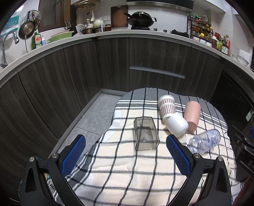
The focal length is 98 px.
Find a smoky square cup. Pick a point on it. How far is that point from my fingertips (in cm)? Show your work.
Where the fingertips would meet: at (125, 132), depth ≈ 13.1 cm
Smoky square cup: at (146, 133), depth ≈ 26.3 cm
Ahead = object depth - fingertip depth = 26.3 - 13.1 = 13.2 cm
Right of the fingertips ≈ 5.8 cm
Down from the fingertips ≈ 3.9 cm
Distance = √(ahead² + right² + down²) = √(13.2² + 5.8² + 3.9²) = 14.9 cm
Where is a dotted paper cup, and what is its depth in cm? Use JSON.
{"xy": [166, 106], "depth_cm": 33.6}
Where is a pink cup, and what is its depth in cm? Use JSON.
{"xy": [192, 116], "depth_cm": 29.0}
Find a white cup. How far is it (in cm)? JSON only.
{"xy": [176, 125], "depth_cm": 28.2}
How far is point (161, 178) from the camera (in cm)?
20.1
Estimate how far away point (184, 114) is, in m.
0.334
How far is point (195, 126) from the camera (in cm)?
27.7
